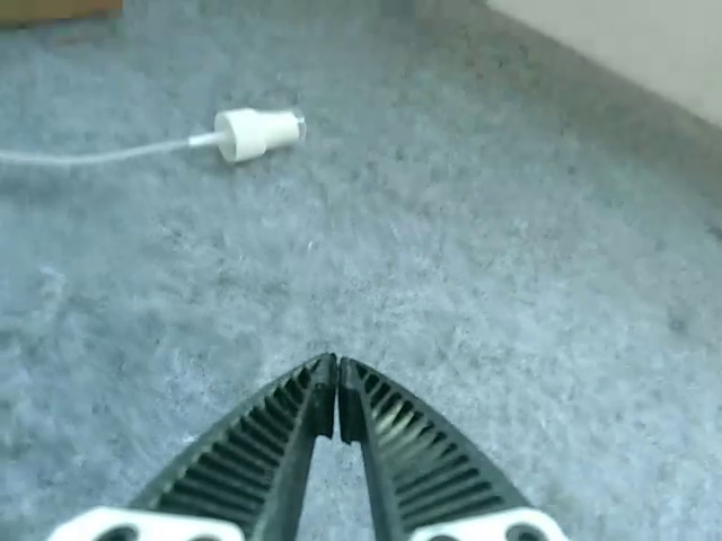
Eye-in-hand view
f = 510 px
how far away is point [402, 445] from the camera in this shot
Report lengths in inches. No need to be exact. About 4 inches.
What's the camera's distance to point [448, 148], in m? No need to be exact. About 0.30 metres.
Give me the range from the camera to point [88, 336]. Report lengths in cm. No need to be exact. Point [88, 336] sits about 19 centimetres away.
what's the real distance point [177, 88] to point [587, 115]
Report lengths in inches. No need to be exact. The distance is about 11 inches.
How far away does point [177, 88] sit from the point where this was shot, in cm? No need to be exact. Approximately 26 centimetres.
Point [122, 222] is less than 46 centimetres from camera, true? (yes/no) Yes
